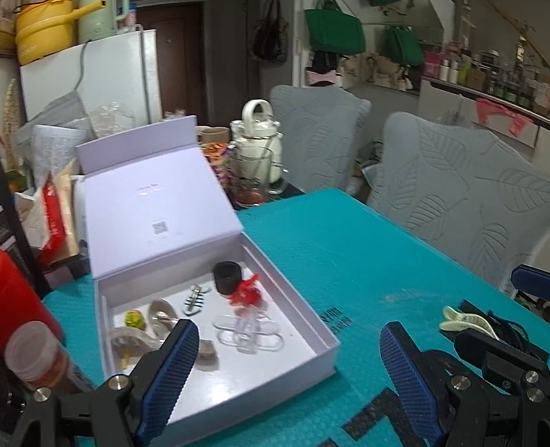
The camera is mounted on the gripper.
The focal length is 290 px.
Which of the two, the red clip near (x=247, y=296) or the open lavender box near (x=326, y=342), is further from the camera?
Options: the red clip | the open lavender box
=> the red clip
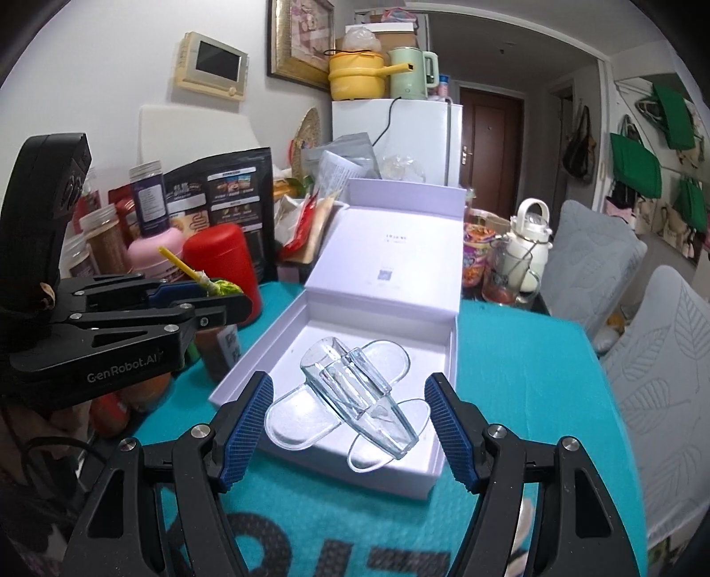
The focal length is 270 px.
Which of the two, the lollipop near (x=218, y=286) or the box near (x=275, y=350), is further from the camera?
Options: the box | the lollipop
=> the box
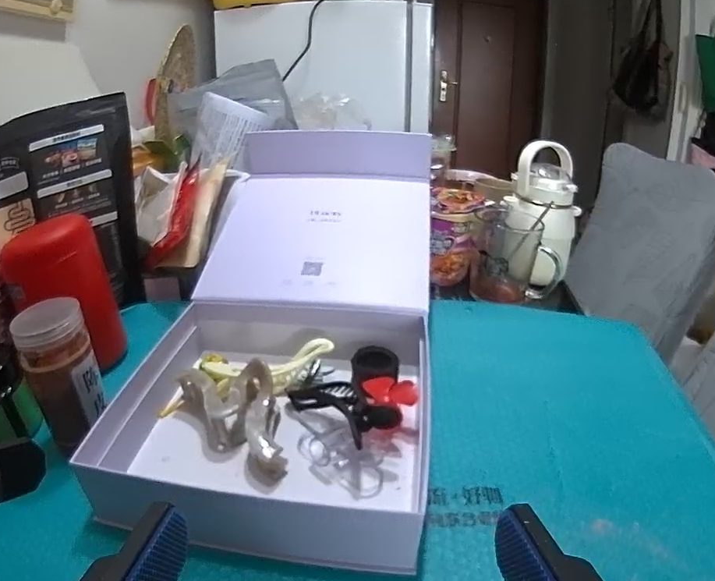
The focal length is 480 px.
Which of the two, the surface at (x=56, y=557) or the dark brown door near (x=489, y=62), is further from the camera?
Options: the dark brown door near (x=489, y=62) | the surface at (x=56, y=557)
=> the dark brown door near (x=489, y=62)
